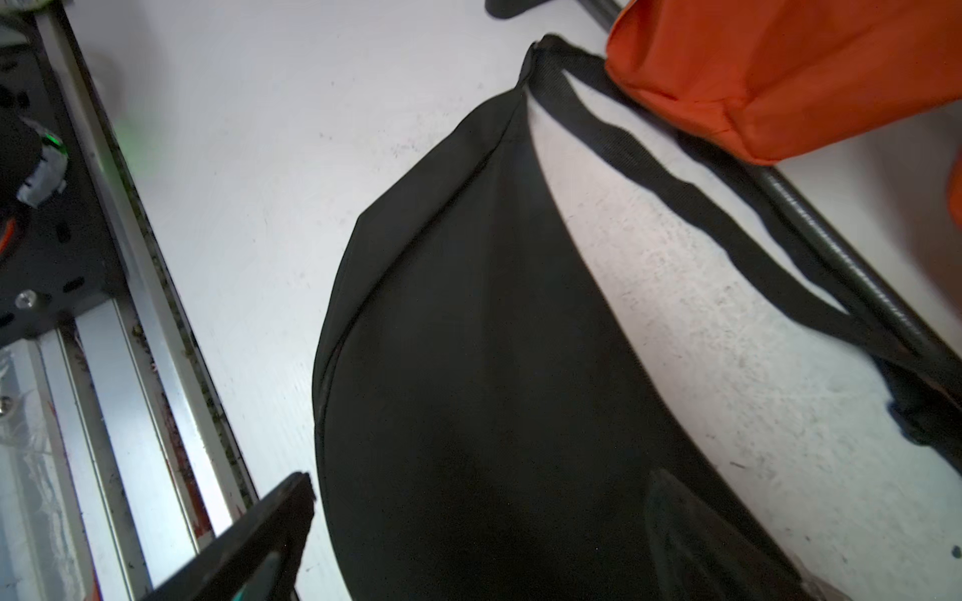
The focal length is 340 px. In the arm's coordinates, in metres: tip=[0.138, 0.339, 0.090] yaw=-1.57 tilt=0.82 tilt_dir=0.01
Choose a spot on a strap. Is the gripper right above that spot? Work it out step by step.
Strap: pixel (616, 146)
Where the gripper would land: (480, 466)
Offset right in the picture ≈ 0.090 m
Offset up in the picture ≈ 0.182 m
Picture right, in the arm's axes = (cos(yaw), sin(yaw)) = (cos(-1.57), sin(-1.57)) = (0.001, -1.000)
Picture up, in the arm's axes = (-sin(yaw), cos(yaw)) = (1.000, 0.001)
Move = offset right · picture right + offset up · picture up = 0.090 · (0.001, -1.000) + 0.182 · (1.000, 0.001) = (0.182, -0.090) m
Target = tip + move = (0.138, 0.339) + (0.182, -0.090) = (0.320, 0.249) m
Length of the move = √(0.182² + (-0.090)²) = 0.203 m
Lined up (within 0.02 m)? 0.203 ≥ 0.02, so no
